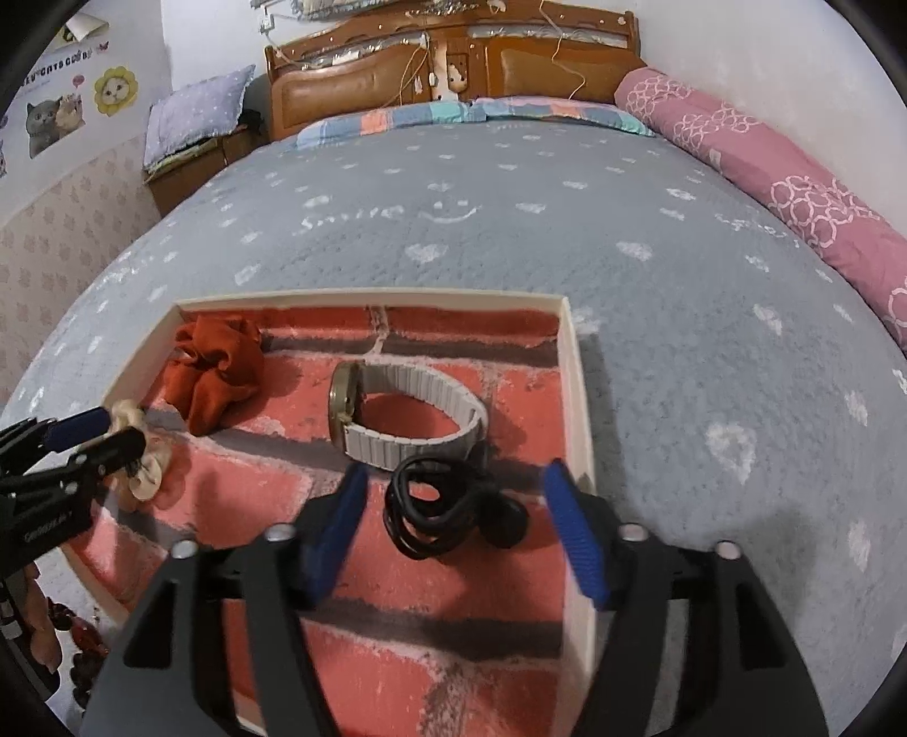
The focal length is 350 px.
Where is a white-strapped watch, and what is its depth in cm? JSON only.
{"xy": [354, 380], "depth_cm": 15.6}
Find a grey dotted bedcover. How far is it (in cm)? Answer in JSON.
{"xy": [747, 387], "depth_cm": 17.4}
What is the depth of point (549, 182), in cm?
45.1
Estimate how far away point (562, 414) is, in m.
0.180
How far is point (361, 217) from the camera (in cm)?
39.2
